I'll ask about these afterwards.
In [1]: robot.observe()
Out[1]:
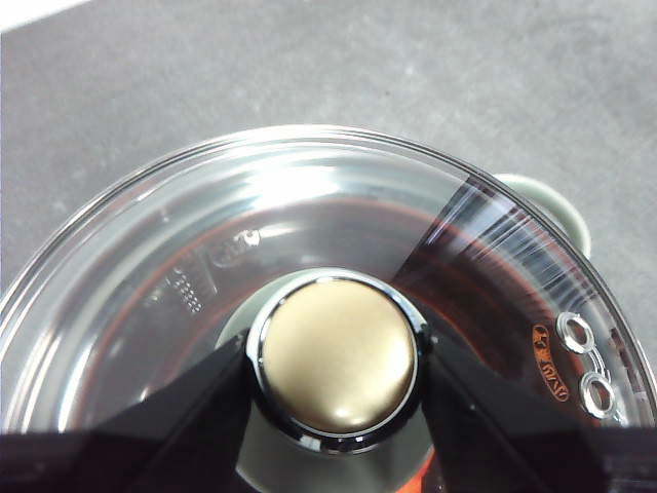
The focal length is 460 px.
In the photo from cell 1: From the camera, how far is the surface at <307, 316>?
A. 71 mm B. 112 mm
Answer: B
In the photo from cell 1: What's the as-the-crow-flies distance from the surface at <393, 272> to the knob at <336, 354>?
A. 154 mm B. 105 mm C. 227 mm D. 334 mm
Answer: B
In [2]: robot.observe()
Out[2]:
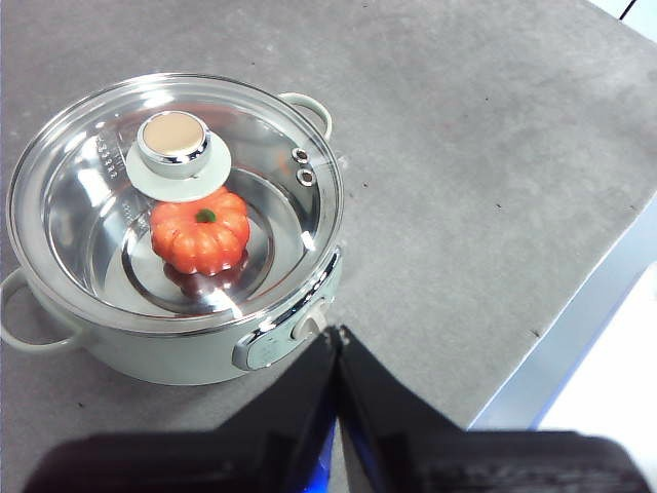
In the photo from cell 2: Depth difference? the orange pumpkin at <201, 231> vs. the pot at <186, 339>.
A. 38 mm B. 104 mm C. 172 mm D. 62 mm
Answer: D
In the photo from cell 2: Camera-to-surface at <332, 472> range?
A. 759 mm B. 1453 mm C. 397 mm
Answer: C
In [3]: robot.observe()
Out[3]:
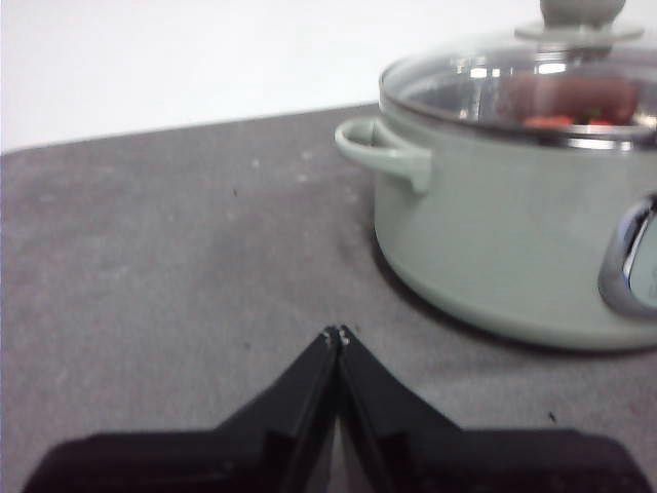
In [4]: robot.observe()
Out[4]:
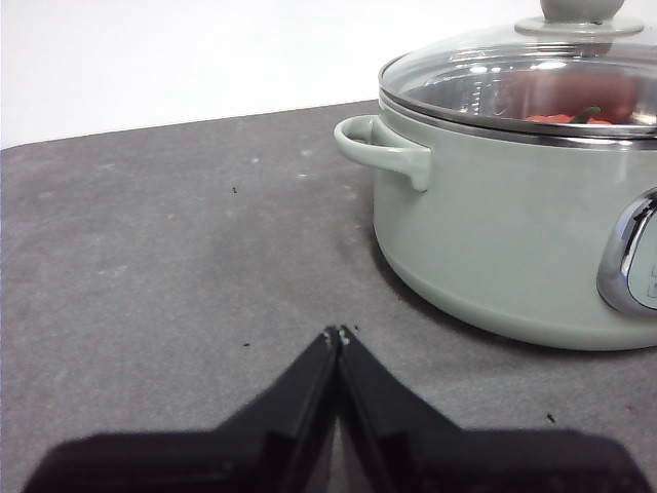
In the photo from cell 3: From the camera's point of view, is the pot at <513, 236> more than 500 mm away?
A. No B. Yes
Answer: A
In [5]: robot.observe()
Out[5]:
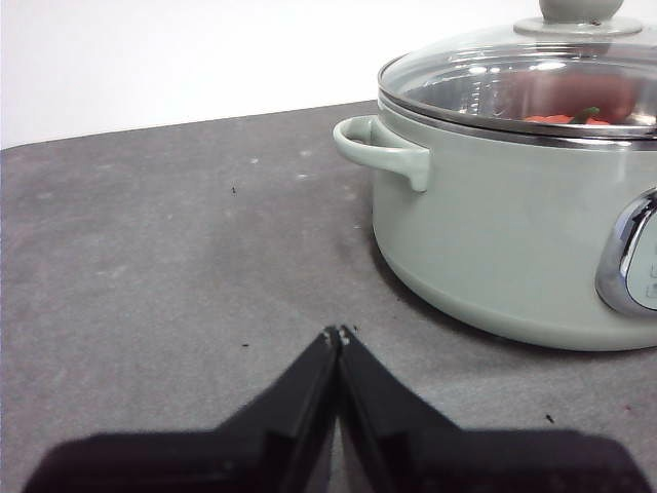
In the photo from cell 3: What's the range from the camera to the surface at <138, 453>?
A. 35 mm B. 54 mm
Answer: B
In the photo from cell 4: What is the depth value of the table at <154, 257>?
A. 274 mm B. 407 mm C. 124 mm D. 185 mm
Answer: B
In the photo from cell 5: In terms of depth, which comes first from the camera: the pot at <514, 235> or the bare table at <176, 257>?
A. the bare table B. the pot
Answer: B
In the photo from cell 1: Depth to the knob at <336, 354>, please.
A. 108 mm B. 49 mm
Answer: A
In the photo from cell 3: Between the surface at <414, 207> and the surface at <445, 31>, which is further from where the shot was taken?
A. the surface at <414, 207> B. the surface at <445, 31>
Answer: B
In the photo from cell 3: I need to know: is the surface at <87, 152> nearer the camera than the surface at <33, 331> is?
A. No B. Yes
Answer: A
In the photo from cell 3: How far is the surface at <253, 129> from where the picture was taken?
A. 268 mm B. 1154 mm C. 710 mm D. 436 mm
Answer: C
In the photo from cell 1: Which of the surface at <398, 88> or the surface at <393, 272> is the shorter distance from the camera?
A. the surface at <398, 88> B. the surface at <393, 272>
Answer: B
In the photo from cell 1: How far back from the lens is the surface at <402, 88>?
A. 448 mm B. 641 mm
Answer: A
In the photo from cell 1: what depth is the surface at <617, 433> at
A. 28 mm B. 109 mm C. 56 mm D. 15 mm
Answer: C
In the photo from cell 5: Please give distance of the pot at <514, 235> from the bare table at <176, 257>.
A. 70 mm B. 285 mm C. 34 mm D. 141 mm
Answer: B
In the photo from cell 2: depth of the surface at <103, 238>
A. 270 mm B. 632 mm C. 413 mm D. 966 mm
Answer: C
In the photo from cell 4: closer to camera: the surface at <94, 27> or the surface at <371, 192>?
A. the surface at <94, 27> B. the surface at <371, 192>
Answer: B
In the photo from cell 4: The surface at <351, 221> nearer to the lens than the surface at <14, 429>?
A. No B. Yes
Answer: A
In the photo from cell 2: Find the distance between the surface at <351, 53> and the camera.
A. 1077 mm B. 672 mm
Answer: B
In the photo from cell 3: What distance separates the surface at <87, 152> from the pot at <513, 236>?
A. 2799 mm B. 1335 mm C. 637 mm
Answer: C
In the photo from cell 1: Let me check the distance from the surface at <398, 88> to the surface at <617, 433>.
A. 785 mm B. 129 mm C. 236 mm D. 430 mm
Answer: D
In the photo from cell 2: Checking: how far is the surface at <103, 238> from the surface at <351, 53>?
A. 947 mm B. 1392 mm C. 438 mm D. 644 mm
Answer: C
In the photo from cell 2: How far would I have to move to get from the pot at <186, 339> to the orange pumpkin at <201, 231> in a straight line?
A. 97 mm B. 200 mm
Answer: A
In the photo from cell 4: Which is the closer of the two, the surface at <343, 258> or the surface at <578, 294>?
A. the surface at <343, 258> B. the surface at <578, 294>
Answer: B
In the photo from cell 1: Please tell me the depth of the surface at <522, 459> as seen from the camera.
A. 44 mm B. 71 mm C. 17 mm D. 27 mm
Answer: B
